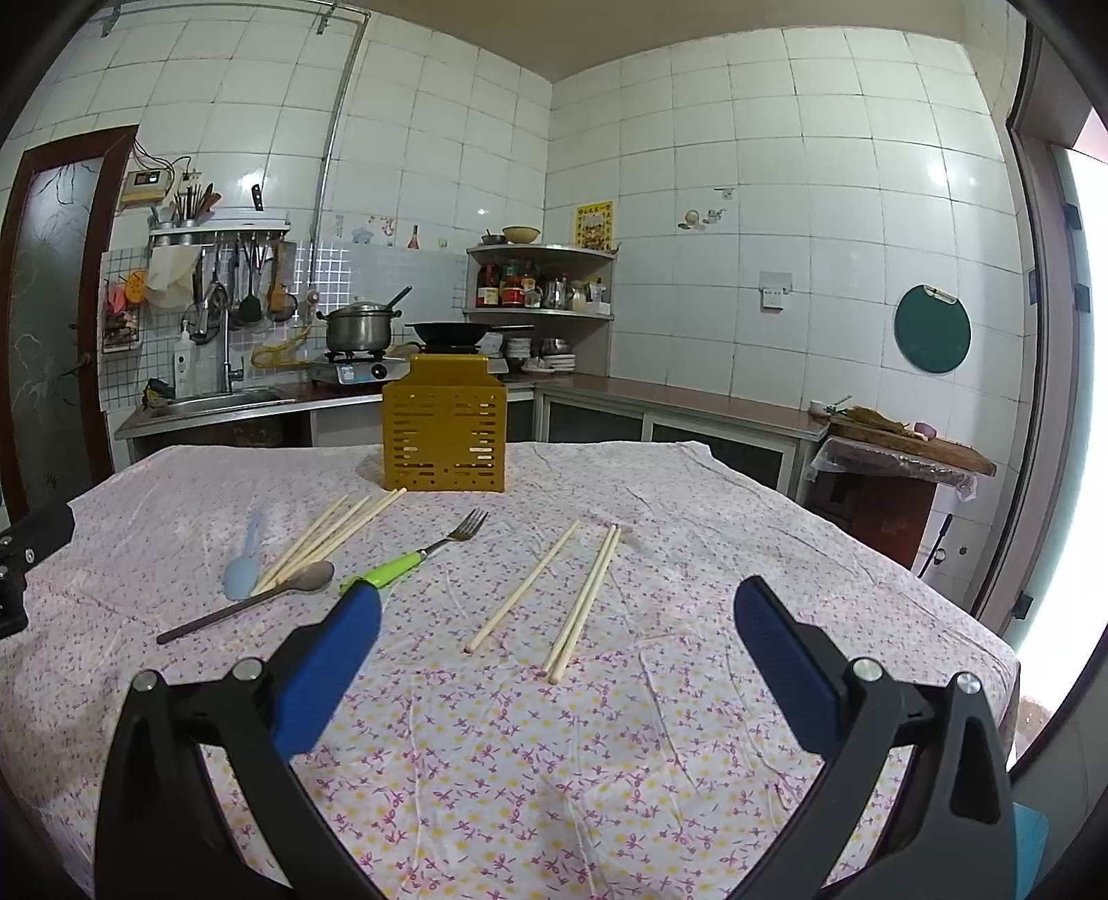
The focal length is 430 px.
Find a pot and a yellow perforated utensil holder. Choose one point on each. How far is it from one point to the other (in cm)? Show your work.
Pot: pixel (359, 326), depth ~ 129.8 cm
Yellow perforated utensil holder: pixel (444, 417), depth ~ 49.3 cm
Difference in the image plane ~ 66.4 cm
Depth difference = 129.8 - 49.3 = 80.5 cm
Distance = sqrt(difference in the image plane**2 + depth difference**2) = sqrt(66.4**2 + 80.5**2) = 104.4 cm
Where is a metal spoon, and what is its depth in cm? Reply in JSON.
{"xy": [309, 579], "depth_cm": 28.7}
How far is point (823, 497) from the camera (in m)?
1.326
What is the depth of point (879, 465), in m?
0.982
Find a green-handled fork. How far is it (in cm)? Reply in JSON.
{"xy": [386, 573], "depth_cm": 31.0}
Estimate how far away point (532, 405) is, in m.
1.739
